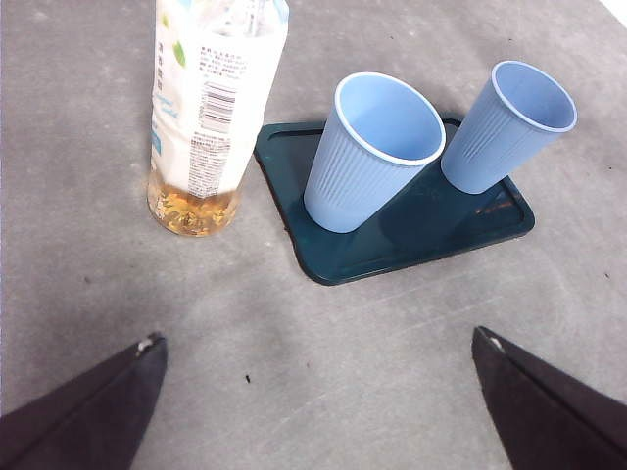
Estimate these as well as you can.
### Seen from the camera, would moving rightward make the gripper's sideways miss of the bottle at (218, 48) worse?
yes

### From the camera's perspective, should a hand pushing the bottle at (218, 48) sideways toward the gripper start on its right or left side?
left

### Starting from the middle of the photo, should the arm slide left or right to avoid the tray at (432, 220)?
left

